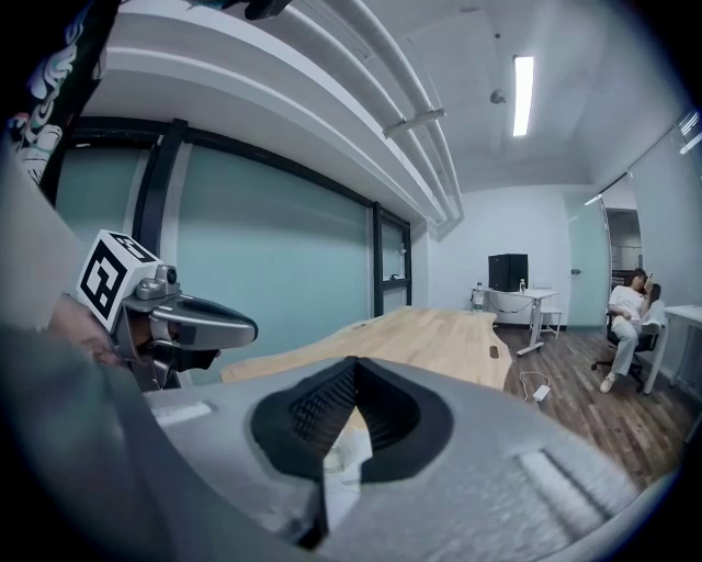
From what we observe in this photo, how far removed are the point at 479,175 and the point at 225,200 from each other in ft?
12.76

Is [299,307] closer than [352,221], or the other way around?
[299,307]

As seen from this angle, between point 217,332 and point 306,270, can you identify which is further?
point 306,270

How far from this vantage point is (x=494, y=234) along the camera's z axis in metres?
2.42

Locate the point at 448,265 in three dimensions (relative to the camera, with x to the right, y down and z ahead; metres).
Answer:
(1.812, -0.241, 2.971)

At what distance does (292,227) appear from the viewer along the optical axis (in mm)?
1049

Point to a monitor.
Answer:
[511, 274]

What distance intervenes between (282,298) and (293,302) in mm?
89

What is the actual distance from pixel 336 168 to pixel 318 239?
542 millimetres

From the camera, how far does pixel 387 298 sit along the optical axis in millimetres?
2070

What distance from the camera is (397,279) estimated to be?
218.6 centimetres

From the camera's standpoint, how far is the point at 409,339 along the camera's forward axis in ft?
2.38

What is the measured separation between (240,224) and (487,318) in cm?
161.7

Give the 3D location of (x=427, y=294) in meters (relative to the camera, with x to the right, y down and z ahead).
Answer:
(1.077, 0.257, 2.343)

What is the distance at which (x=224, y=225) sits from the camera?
2.363 feet

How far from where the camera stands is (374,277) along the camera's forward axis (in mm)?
1742

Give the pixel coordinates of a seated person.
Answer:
[629, 313]

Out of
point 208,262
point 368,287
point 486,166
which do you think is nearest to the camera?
point 208,262

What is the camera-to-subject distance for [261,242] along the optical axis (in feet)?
2.93
